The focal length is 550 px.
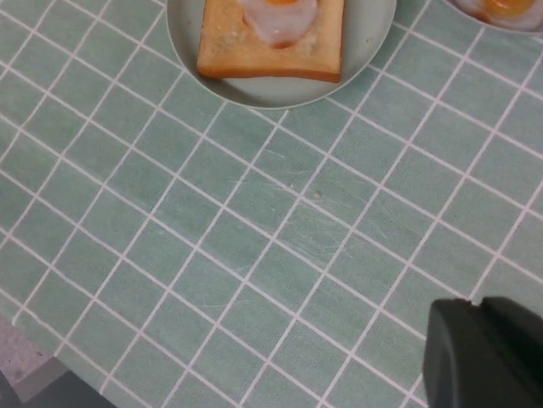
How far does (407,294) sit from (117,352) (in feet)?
0.75

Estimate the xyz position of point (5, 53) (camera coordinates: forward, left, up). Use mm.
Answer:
(499, 244, 138)

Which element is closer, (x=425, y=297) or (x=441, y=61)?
(x=425, y=297)

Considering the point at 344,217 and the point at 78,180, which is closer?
the point at 344,217

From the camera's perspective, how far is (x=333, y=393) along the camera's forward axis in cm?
40.3

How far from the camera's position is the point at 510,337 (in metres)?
0.10

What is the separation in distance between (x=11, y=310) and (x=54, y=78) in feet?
0.67

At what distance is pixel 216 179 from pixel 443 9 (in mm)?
227

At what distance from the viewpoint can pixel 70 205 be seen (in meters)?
0.46

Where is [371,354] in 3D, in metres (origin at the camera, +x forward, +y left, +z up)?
(0.405, -0.073, -0.111)

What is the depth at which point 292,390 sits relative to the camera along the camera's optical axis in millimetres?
407

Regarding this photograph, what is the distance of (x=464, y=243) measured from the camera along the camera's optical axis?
411 mm

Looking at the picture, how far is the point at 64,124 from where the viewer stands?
0.48 metres

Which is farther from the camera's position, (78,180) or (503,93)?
(78,180)

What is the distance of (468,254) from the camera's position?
40.9 centimetres

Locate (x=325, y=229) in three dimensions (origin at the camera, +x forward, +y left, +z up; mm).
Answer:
(427, -42, -20)

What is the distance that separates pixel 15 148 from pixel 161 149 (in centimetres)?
13.4

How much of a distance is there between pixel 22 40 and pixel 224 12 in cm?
19.6

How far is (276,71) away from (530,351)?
0.37 m

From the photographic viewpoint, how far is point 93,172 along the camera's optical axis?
0.46 m

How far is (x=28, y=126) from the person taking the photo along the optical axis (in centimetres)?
48.1
